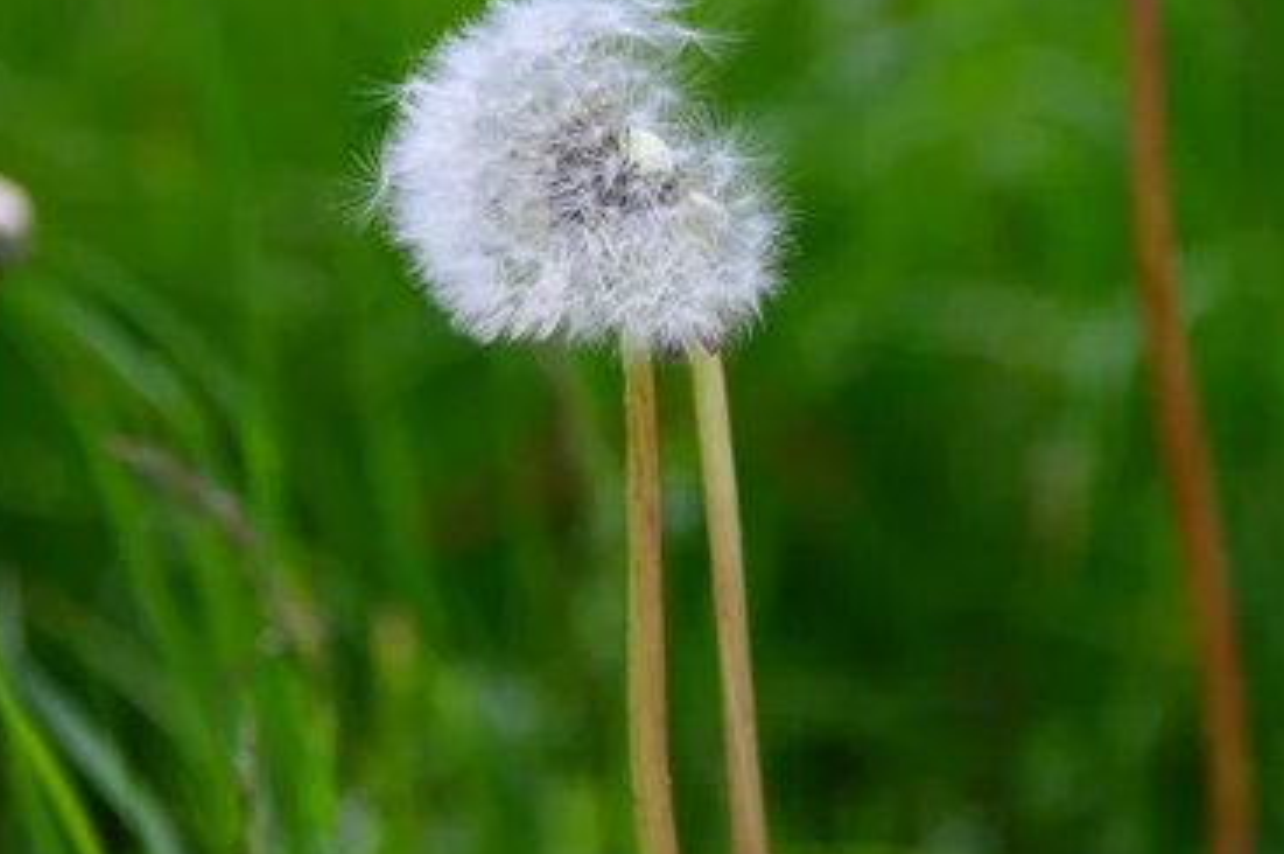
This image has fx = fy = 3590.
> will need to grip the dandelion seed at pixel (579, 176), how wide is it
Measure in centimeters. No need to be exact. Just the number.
4
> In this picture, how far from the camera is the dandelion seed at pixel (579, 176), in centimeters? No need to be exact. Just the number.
35
